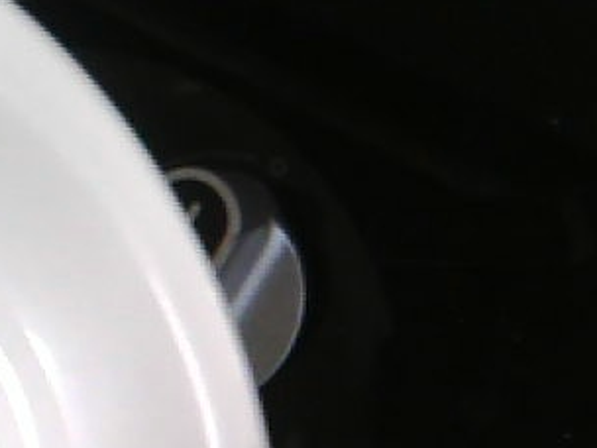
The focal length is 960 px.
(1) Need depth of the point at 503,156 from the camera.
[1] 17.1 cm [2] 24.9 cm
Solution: 1
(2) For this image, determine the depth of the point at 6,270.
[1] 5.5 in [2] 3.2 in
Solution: 1
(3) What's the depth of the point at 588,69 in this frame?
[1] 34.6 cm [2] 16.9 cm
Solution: 2
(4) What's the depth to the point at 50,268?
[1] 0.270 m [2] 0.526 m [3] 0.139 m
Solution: 3
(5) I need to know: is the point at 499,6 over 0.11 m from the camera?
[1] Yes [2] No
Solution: 1
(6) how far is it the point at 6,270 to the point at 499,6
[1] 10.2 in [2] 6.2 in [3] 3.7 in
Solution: 3
